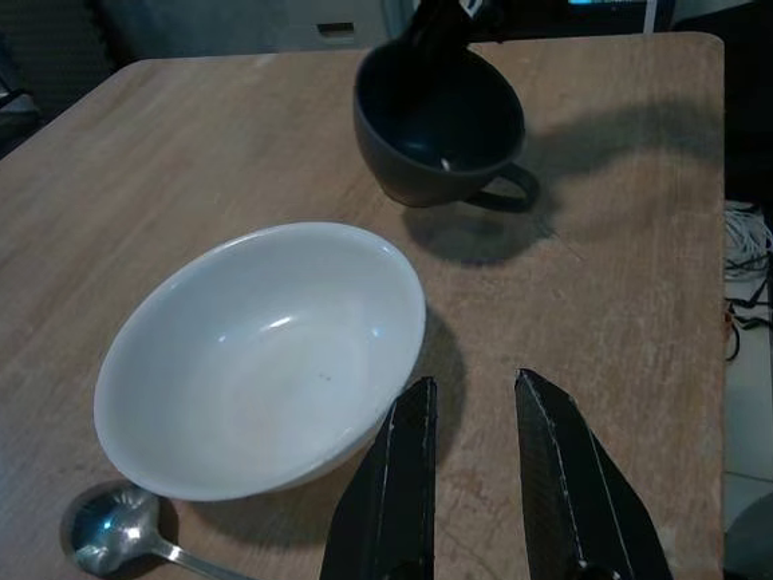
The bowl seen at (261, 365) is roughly 16 cm across.
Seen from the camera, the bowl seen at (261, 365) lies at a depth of 29 cm.
